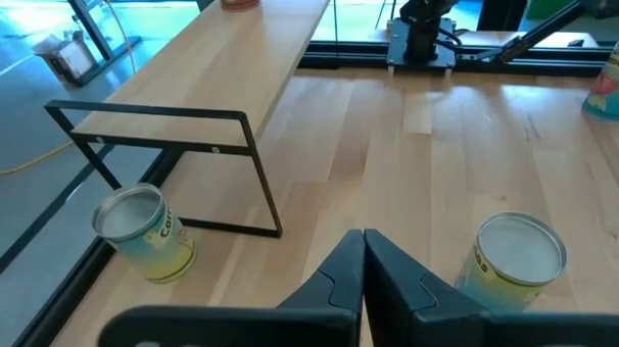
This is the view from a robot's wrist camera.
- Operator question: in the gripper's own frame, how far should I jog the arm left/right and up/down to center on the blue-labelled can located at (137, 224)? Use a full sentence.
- In gripper coordinates, pointing the fingers straight at the blue-labelled can located at (137, 224) calls for a shift of 20.3 centimeters left and 9.1 centimeters down.
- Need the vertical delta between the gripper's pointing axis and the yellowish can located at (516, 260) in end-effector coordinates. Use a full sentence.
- In the wrist camera image, the vertical offset of the yellowish can located at (516, 260) from the gripper's pointing line is 9.2 centimeters down.
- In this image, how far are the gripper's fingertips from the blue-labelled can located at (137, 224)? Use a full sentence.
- The blue-labelled can located at (137, 224) sits 29.8 centimeters from the gripper's fingertips.
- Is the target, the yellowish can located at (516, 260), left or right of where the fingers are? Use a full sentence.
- For alignment with the yellowish can located at (516, 260), the direction of travel is right.
